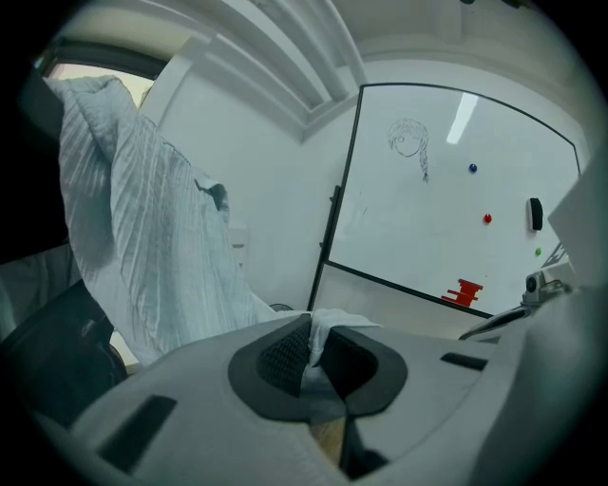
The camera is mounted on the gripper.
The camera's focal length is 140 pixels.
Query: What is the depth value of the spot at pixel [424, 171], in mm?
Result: 387 millimetres
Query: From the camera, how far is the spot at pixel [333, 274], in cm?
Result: 92.0 centimetres
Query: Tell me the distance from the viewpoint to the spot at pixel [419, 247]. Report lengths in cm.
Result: 41.3 centimetres
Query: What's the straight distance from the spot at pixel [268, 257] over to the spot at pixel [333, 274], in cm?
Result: 51.4 centimetres
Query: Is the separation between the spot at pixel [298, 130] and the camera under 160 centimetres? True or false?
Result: True
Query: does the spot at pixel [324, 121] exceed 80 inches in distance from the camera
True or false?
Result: False
